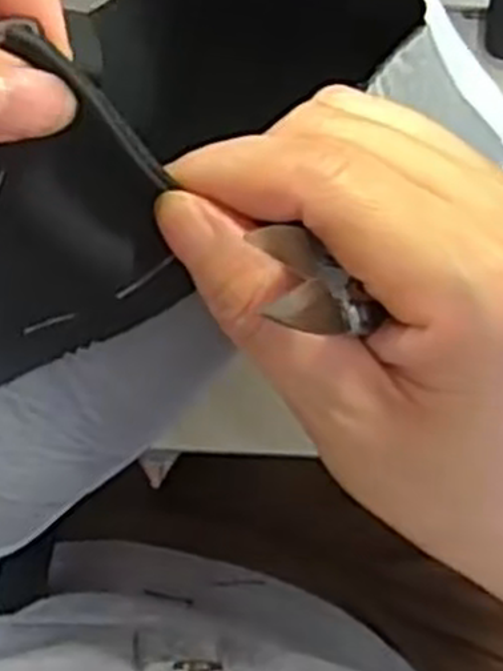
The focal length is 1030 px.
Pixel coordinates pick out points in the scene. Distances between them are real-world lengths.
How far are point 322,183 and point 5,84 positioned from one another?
65mm

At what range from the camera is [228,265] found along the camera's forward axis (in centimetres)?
21.6

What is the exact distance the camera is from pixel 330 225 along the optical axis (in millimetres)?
204

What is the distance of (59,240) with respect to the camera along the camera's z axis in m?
0.225

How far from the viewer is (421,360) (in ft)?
0.676

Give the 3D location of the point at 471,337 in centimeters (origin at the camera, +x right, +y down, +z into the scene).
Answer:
(4.1, 0.0, 19.9)

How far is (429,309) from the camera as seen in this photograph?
7.89 inches

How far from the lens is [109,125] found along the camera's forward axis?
209mm

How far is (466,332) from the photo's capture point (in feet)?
0.654

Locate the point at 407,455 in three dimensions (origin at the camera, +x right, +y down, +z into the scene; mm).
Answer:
(32, 24, 222)

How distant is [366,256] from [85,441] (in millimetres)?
100

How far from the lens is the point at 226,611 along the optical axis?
42.0 centimetres

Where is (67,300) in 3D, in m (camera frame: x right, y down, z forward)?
(-0.043, -0.008, 0.238)

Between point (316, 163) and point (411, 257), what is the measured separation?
1.05 inches

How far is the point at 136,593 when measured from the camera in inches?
16.31
